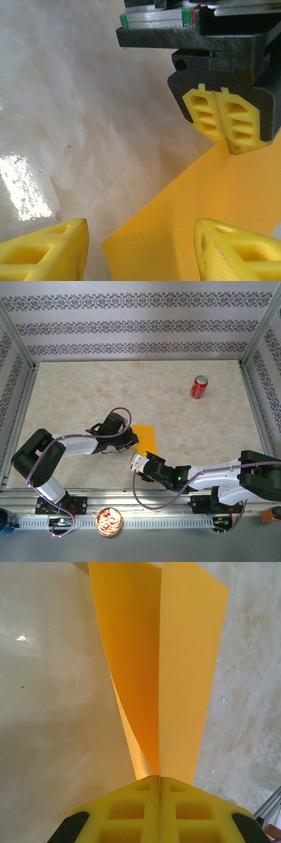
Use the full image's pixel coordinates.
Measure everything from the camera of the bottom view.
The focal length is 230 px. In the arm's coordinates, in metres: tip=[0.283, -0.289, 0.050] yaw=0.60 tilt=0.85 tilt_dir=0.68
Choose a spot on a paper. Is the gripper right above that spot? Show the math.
Paper: at (168, 667)
Going straight down, the gripper lands at: (106, 754)
Gap right in the image ≈ 0.042 m
Gap up in the image ≈ 0.038 m
Image right, in the arm's axes = (cos(yaw), sin(yaw)) = (cos(0.60), sin(0.60)) = (0.825, 0.565)
Image up, in the arm's axes = (-sin(yaw), cos(yaw)) = (-0.565, 0.825)
Move = gap right × image right + gap up × image up = 0.042 × (0.825, 0.565) + 0.038 × (-0.565, 0.825) = (0.013, 0.055) m
Goal = tip + move = (0.283, -0.289) + (0.013, 0.055) = (0.296, -0.234) m
Distance to move = √(0.013² + 0.055²) = 0.057 m
Lined up (within 0.02 m)? 0.057 ≥ 0.02, so no
